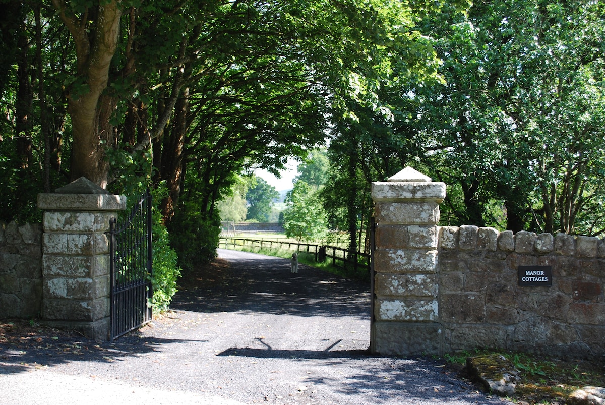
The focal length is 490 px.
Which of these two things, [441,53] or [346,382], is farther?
[441,53]

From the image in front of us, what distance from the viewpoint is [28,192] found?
28.9 feet

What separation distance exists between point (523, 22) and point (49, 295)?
1083cm

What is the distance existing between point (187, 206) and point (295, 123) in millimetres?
5634

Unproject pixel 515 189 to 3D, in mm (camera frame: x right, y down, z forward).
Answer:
(5030, -310, 11695)

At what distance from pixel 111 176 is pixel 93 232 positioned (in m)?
1.45

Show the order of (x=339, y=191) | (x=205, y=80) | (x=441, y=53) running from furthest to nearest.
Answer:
1. (x=339, y=191)
2. (x=205, y=80)
3. (x=441, y=53)

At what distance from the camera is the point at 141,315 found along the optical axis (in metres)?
8.20

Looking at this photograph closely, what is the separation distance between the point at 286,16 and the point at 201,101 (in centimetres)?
477

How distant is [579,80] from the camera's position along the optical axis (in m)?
10.4

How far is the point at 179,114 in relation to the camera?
13.7m

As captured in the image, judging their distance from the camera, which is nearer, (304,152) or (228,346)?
(228,346)

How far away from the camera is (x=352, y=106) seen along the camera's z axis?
12.7m

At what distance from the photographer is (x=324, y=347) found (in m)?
7.29

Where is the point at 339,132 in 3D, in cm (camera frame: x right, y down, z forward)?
(105, -201, 1426)

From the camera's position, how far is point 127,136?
11.2 metres

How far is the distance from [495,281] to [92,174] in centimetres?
583

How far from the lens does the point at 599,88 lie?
10.5 metres

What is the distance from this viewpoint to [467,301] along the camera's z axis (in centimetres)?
611

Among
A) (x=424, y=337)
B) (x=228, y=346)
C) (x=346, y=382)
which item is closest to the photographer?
(x=346, y=382)

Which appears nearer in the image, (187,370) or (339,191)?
(187,370)

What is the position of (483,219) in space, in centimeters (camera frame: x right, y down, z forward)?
(520, 48, 1421)

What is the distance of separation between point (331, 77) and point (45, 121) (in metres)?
5.50
